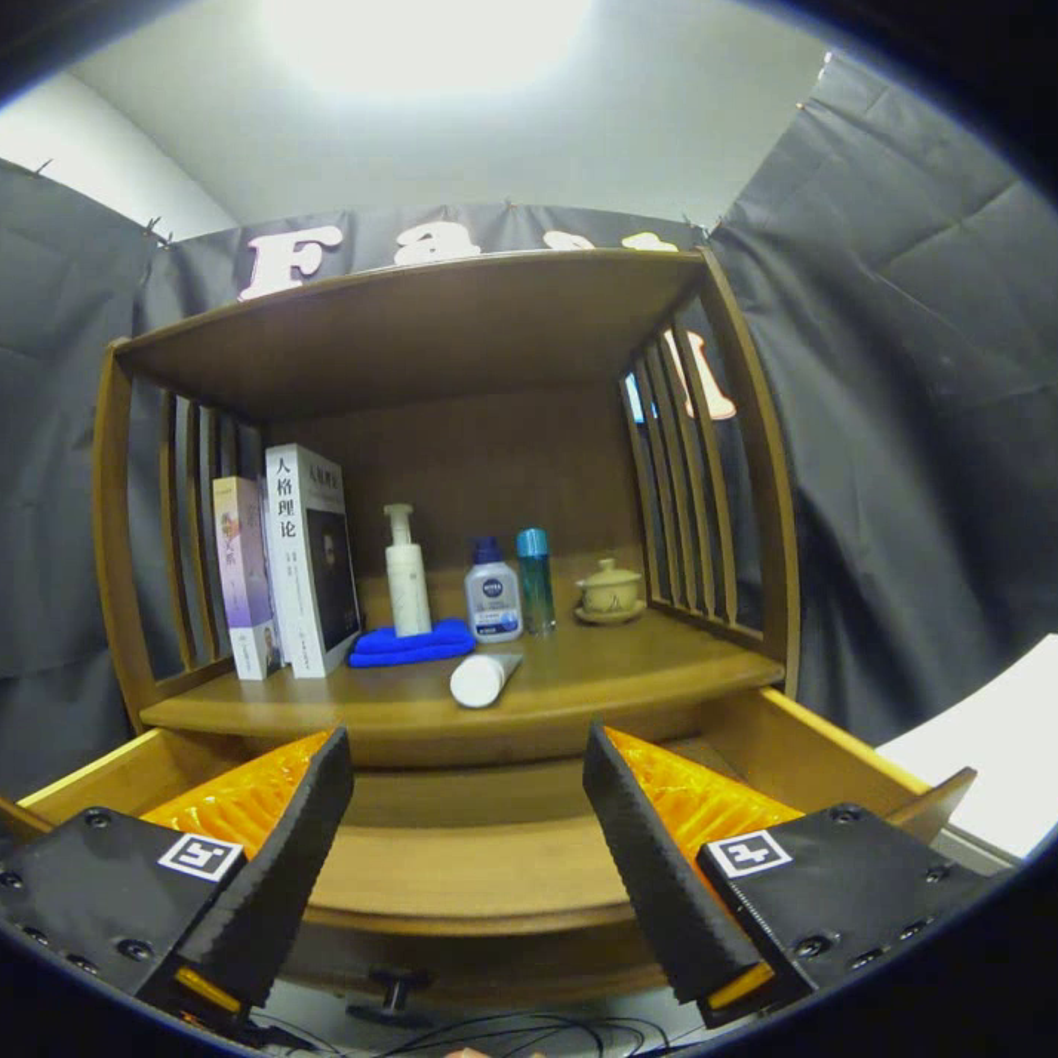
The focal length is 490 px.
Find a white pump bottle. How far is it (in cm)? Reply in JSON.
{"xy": [400, 556], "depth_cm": 56.3}
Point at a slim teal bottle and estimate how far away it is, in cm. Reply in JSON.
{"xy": [532, 544], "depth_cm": 56.1}
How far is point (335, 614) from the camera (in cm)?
51.9
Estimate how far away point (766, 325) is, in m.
1.083
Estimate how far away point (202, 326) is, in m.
0.342
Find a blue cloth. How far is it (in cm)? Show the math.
Pixel: (381, 648)
Opposite edges: (350, 651), (473, 636)
Span in the image = √((473 − 350)² + (651 − 636)²) = 124 px
Real span ≈ 13.4 cm
Depth = focal length × real span ÷ span in the image = 490 × 13.4 ÷ 124 = 53.0 cm
